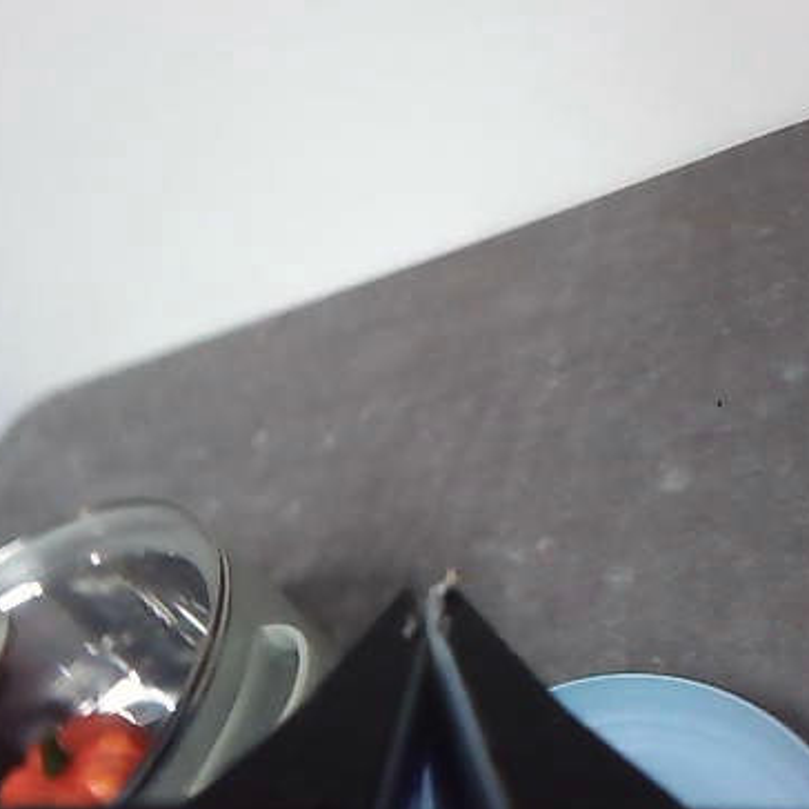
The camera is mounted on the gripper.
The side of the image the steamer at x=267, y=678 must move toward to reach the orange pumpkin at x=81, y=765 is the left.
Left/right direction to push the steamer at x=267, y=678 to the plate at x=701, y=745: right.
